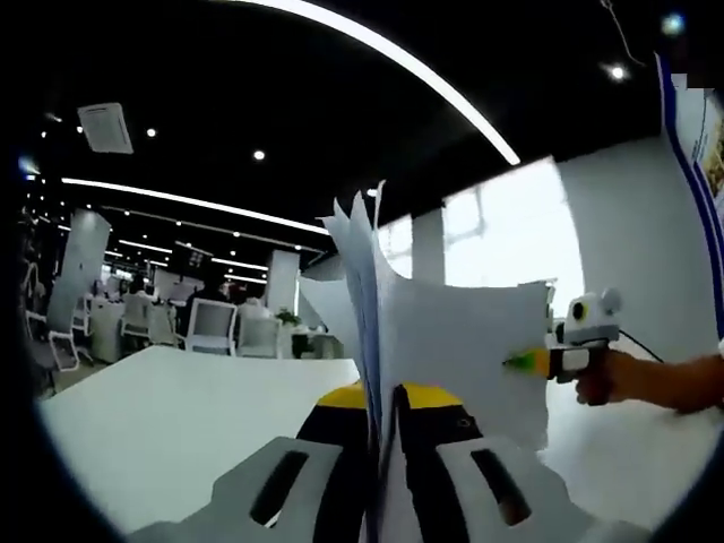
Query: Camera-to-surface at <566, 286> range?
Result: 6.1 feet
Query: If I'm looking through this camera, how far away is the surface at <544, 256>?
Result: 6.9 feet
Query: Tell me how far it is between the surface at <284, 291> and the surface at <483, 103>.
Result: 18.1 feet
Query: Next, the distance between the surface at <544, 256> and the surface at <566, 286>.
Result: 1.4 feet
Query: Checking: how far is the surface at <483, 103> from my camera right now?
Result: 6.1 feet
Query: Depth of the surface at <490, 197> from the viewer?
Result: 9.0 feet
Query: For the log: distance between the surface at <508, 174> and the surface at <557, 196>?
Result: 2.4 feet
